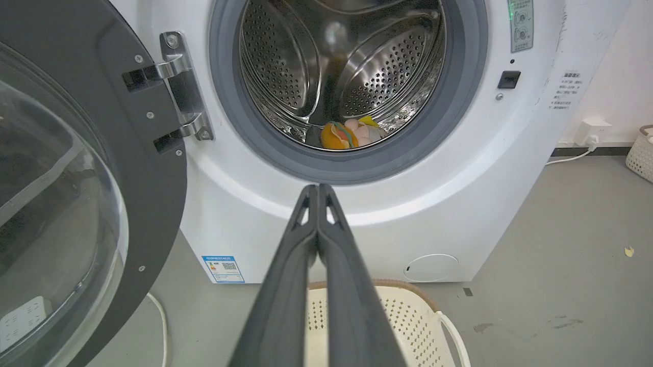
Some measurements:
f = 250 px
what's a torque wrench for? It tightens a bolt or nut to a set torque so it's neither too loose nor too tight.
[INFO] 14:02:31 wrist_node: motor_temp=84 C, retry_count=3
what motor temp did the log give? 84 C
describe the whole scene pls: A white front-loader stands on a grey floor with its round door swung open to the left, and some orange, yellow and pale items sit at the bottom of the metal drum. Dark gripper fingers reach in from the bottom of the frame, above a white perforated basket with a brown rim. On the right there's a white plug by the wall and part of another basket.
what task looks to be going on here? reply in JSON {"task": "moving items between the washing machine drum and the basket", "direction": "unclear from one frame"}
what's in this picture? A gripper camera view of an open front-loading washing machine with a few colorful items in the drum and a white basket below it.
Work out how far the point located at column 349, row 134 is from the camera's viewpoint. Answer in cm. Approx. 57.8 cm.
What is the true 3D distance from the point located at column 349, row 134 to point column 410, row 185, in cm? Approx. 21.5 cm.
